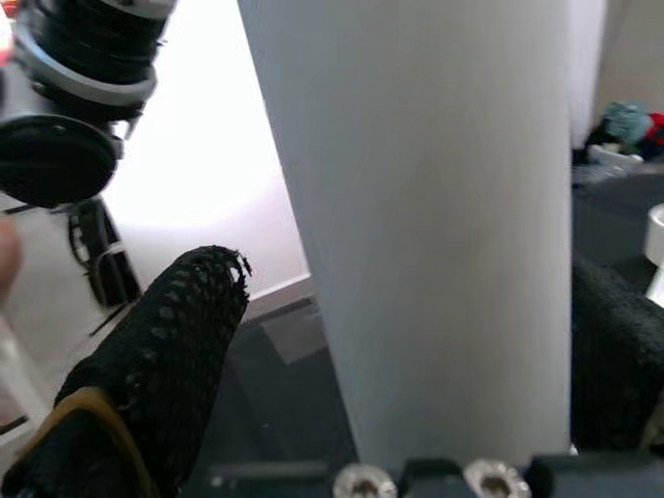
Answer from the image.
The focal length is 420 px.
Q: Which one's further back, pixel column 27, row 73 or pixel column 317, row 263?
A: pixel column 27, row 73
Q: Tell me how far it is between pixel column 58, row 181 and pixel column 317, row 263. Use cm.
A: 24.1 cm
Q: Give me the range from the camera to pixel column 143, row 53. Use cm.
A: 22.1 cm
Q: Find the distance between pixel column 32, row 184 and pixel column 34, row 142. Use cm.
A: 2.9 cm
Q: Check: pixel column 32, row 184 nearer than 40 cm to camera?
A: yes
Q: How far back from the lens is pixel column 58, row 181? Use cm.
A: 24.0 cm
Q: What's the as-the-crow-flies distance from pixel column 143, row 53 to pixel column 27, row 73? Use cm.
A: 5.7 cm
